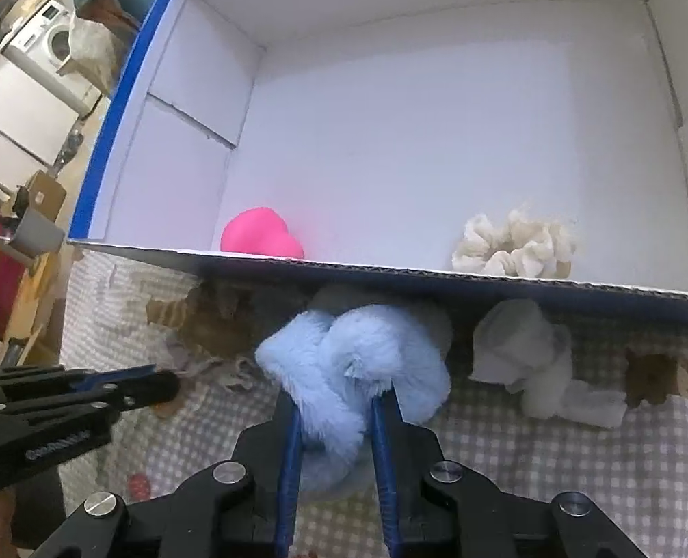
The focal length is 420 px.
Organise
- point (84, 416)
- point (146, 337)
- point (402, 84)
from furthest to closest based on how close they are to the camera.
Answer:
point (146, 337) → point (402, 84) → point (84, 416)

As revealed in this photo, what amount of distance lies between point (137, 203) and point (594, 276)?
0.277 m

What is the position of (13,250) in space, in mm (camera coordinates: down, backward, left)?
(-111, -1206, 1224)

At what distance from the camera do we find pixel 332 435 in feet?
0.346

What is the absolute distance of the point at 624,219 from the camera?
0.182m

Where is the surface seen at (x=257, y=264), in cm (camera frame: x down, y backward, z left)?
(-0.5, -15.0, 3.1)

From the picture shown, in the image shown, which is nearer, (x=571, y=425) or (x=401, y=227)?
(x=571, y=425)

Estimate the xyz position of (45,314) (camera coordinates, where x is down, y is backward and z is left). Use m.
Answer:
(0.113, -1.131, 0.982)

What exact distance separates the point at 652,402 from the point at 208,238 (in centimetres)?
30.9

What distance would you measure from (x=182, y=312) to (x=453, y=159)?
0.212m

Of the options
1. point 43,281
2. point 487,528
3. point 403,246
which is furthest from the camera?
point 43,281

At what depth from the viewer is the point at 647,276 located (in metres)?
0.171

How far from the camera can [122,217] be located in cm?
24.4

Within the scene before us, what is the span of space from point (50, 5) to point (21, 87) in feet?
2.406

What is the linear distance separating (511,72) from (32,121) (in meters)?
2.841

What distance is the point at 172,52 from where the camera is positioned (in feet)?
0.850

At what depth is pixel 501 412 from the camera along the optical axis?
0.178m

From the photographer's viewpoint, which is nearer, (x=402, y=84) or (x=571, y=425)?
(x=571, y=425)

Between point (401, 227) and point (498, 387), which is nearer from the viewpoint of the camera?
point (498, 387)

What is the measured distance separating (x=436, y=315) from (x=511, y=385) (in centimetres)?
4.6

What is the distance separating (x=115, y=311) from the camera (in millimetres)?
337

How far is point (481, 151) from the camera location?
0.228 meters

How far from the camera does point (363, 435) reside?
108 mm
